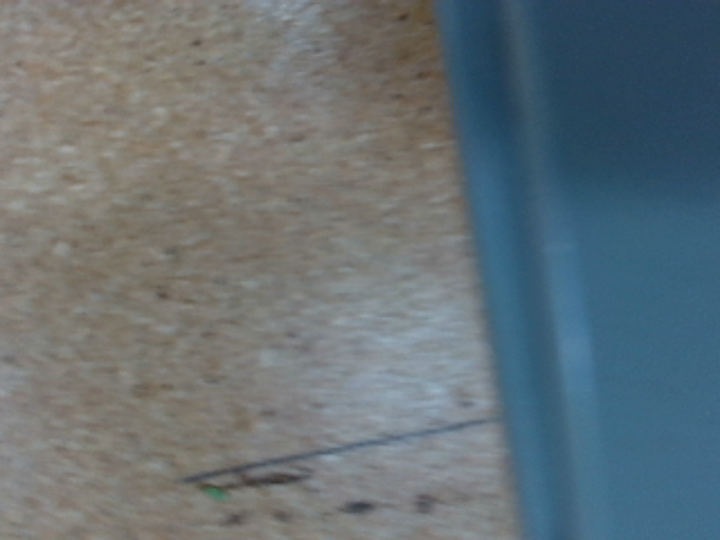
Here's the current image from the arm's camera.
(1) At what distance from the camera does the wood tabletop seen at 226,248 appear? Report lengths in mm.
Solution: 131 mm
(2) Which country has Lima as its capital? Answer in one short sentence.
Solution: Lima is the capital of Peru.
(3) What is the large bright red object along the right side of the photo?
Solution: The large object on the right is blue, not red, and it's too close to tell what it is.
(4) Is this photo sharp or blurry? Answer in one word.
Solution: Blurry
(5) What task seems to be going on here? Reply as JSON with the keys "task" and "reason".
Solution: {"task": "unclear", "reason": "no object is being gripped or moved in a way that shows the task"}
